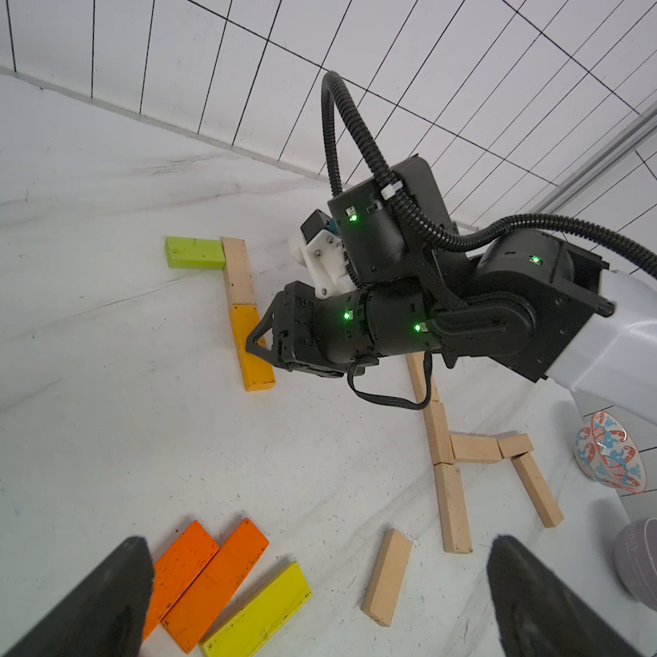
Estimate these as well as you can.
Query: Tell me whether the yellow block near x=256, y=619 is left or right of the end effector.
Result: left
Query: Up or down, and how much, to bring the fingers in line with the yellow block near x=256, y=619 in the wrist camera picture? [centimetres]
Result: down by 22.6
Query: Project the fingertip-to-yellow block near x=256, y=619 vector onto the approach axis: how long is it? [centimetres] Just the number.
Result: 10.8
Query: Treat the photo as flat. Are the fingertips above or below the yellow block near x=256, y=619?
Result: above
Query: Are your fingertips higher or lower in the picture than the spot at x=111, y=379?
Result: lower
